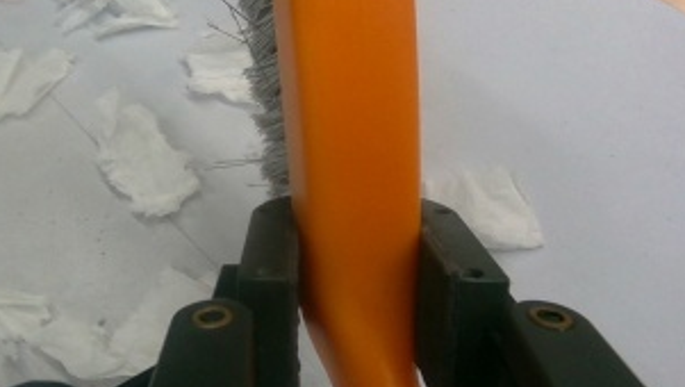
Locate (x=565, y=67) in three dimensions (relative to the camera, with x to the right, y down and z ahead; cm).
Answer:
(11.9, -6.8, 27.6)

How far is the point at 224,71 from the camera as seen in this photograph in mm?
247

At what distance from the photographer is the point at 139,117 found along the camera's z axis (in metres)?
0.225

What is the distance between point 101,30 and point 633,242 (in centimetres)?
28.3

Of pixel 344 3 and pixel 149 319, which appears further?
pixel 149 319

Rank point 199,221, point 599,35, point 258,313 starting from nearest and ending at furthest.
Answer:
1. point 258,313
2. point 199,221
3. point 599,35

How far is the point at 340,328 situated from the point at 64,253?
0.510ft

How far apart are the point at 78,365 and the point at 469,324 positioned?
0.143 m

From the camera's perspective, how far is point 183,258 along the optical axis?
199 millimetres

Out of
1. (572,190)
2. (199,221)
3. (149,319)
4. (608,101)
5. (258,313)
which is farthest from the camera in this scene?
(608,101)

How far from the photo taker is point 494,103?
259 mm

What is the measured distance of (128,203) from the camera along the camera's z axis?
21.0 centimetres

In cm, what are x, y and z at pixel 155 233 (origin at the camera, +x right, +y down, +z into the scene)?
(-7.9, 1.7, 20.4)

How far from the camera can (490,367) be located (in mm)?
78

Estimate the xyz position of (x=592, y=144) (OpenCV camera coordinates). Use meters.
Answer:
(0.122, -0.024, 0.251)

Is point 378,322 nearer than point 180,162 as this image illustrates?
Yes

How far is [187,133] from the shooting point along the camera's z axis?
9.11 inches

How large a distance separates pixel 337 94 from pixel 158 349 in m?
0.127

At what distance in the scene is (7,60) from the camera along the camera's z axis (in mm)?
238

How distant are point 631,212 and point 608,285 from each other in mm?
41

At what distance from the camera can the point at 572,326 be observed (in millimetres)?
71

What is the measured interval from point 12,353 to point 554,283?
0.702 ft

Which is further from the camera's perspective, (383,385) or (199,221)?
(199,221)
